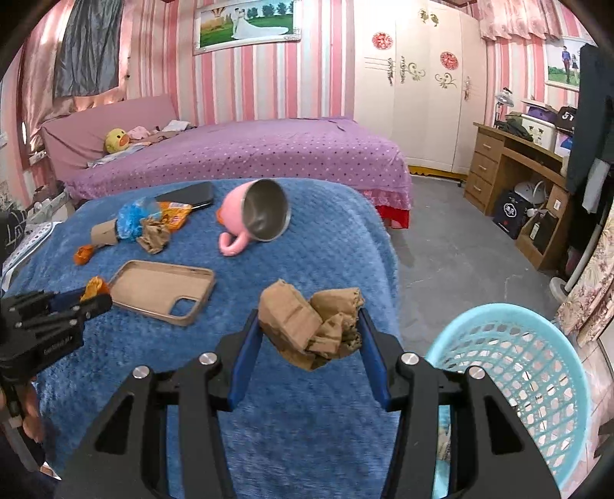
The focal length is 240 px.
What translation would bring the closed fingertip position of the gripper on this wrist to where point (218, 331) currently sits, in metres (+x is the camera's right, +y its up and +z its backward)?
(-0.079, -0.033, -0.059)

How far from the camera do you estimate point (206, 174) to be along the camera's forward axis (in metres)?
0.96

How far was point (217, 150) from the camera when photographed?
95.8 centimetres

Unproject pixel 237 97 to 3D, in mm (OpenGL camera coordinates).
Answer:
(-857, 1884, -2344)

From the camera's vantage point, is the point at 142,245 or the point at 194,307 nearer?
the point at 194,307

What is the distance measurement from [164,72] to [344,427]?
3615 mm

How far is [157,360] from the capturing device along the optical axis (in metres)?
0.16

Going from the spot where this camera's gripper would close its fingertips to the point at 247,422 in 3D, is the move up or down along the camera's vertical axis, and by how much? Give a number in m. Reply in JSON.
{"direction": "down", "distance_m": 0.079}

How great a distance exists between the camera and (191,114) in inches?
95.23

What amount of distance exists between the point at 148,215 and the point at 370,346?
0.36 m

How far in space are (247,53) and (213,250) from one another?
9.725ft

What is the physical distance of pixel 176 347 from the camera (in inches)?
6.73

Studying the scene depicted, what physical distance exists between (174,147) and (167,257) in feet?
4.21

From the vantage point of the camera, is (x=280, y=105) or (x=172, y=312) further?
(x=280, y=105)

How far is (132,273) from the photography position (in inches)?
9.63

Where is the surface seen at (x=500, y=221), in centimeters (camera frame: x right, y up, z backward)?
(152.6, 24.3, -139.5)

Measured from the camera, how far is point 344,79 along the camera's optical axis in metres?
2.22

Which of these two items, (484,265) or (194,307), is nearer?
(194,307)

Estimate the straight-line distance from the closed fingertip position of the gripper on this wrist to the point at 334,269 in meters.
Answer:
0.12

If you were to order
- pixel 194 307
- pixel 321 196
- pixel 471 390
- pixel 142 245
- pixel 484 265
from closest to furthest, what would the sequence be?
pixel 471 390 → pixel 194 307 → pixel 142 245 → pixel 321 196 → pixel 484 265

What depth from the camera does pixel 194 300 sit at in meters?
0.22

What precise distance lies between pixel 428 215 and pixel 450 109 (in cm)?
144.8

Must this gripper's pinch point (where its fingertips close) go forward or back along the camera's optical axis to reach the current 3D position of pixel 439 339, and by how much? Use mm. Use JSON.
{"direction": "forward", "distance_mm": 44}

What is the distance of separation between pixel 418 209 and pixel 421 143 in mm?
1051

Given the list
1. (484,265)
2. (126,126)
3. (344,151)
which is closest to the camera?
(344,151)

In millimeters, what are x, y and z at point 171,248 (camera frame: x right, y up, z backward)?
(-190, 5, -291)

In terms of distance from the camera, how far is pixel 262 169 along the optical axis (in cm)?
95.2
